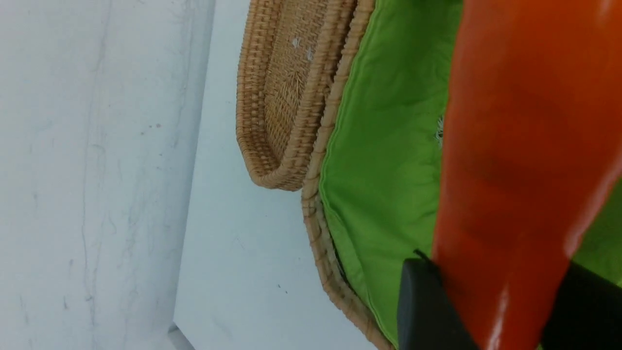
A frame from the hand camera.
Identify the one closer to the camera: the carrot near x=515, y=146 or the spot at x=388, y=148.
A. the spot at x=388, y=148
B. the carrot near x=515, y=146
B.
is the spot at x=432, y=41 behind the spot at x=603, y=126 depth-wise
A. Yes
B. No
A.
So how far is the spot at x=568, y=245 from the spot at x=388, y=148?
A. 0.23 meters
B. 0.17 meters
B.
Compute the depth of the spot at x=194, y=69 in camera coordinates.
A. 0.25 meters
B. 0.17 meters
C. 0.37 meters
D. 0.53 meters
D.
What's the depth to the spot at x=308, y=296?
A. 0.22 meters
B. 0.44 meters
B.
